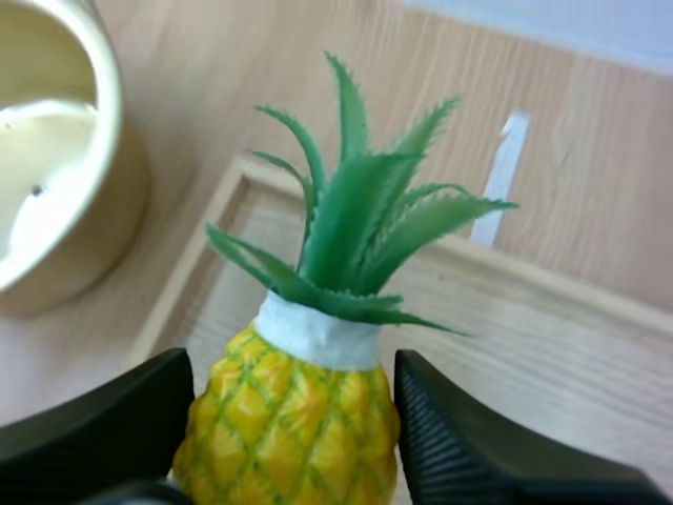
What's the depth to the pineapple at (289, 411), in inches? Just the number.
3
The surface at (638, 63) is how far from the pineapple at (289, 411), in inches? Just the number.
11
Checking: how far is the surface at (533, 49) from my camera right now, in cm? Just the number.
25
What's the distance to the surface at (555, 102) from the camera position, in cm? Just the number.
23
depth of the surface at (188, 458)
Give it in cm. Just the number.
10
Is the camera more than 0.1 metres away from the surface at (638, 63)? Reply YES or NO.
YES.
